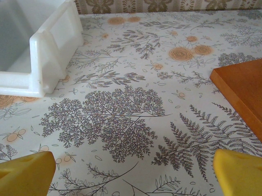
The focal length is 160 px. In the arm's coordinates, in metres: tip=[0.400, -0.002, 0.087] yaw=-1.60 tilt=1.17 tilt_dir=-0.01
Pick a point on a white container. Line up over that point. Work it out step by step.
White container: at (53, 45)
Going straight down, the gripper lands at: (137, 188)
Gap right in the picture ≈ -0.107 m
Gap up in the picture ≈ 0.163 m
Picture right, in the arm's axes = (cos(yaw), sin(yaw)) = (cos(-1.60), sin(-1.60)) = (-0.029, -1.000)
Picture up, in the arm's axes = (-sin(yaw), cos(yaw)) = (1.000, -0.029)
Move = gap right * picture right + gap up * picture up = -0.107 * (-0.029, -1.000) + 0.163 * (1.000, -0.029) = (0.166, 0.102) m
Goal = tip + move = (0.400, -0.002) + (0.166, 0.102) = (0.566, 0.100) m
Length of the move = sqrt(0.166^2 + 0.102^2) = 0.195 m
Lined up already (within 0.02 m)? 0.195 >= 0.02, so no
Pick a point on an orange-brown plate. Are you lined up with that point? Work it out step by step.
Orange-brown plate: at (241, 90)
Going straight down, the gripper lands at: (137, 188)
Gap right in the picture ≈ 0.131 m
Gap up in the picture ≈ 0.098 m
Picture right, in the arm's axes = (cos(yaw), sin(yaw)) = (cos(-1.60), sin(-1.60)) = (-0.029, -1.000)
Picture up, in the arm's axes = (-sin(yaw), cos(yaw)) = (1.000, -0.029)
Move = gap right * picture right + gap up * picture up = 0.131 * (-0.029, -1.000) + 0.098 * (1.000, -0.029) = (0.094, -0.134) m
Goal = tip + move = (0.400, -0.002) + (0.094, -0.134) = (0.494, -0.136) m
Length of the move = sqrt(0.094^2 + (-0.134)^2) = 0.164 m
Lined up (within 0.02 m)? 0.164 >= 0.02, so no
